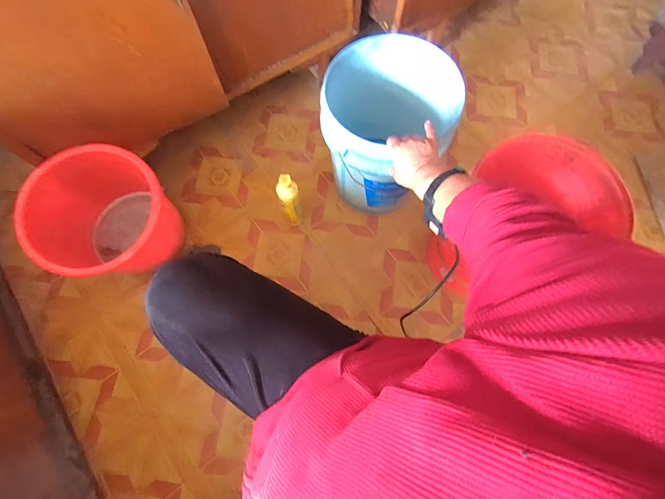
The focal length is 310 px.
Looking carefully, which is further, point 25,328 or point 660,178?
point 660,178

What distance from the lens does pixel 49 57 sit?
0.602 m

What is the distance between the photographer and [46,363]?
2.897ft

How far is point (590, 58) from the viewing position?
1.229m

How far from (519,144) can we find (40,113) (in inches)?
40.80

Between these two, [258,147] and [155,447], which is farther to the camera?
[258,147]

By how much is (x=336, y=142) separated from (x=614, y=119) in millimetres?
1182

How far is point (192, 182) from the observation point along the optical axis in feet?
3.468

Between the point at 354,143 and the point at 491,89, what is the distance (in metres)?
0.820

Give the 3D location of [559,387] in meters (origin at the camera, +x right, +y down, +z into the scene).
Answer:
(0.107, 0.065, 0.147)

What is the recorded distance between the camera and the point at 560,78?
3.904ft

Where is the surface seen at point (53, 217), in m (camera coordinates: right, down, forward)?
(-0.664, -0.076, 0.746)

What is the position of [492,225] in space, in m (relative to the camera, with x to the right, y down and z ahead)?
(0.175, -0.026, 0.343)

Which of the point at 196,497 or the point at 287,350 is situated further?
the point at 196,497

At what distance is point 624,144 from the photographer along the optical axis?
3.903 feet

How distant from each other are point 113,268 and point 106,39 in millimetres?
473

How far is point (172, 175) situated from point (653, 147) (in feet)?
5.520

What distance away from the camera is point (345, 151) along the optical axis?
723 mm

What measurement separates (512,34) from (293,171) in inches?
46.32

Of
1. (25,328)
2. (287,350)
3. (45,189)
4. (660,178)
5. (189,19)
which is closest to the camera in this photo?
(287,350)

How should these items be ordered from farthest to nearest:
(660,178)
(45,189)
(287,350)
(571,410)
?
1. (660,178)
2. (45,189)
3. (287,350)
4. (571,410)

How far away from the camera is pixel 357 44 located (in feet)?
2.458

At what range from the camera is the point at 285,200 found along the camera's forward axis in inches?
32.45
